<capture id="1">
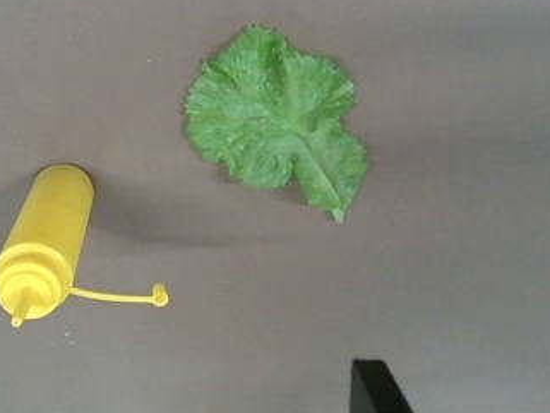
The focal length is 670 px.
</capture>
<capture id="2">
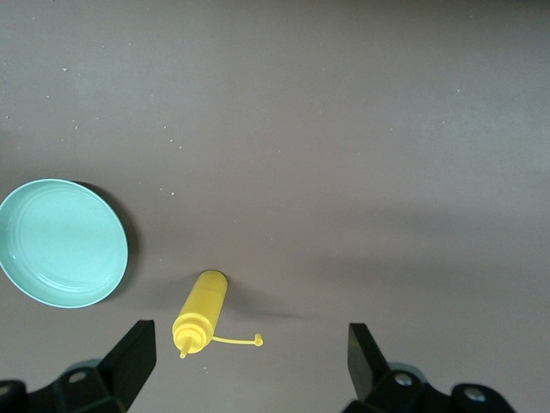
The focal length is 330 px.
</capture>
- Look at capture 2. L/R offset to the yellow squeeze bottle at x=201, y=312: 3.1 inches to the left
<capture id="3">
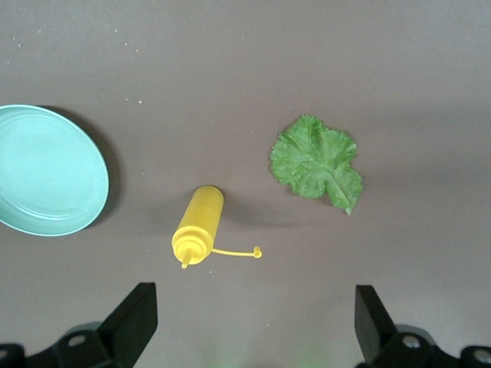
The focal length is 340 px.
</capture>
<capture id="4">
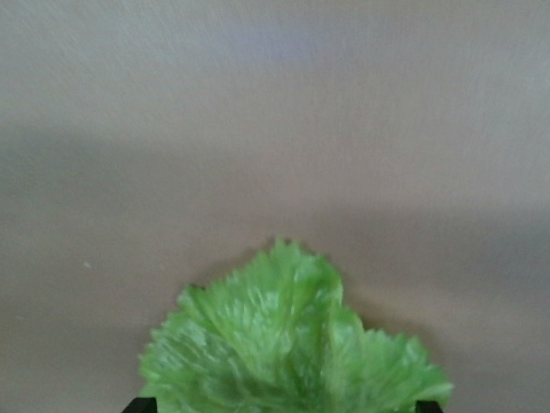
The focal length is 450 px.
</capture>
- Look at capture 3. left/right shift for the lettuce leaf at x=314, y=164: 2.5 inches to the right
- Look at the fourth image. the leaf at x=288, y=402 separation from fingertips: 0.4 inches
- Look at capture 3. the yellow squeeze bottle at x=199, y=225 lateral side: left
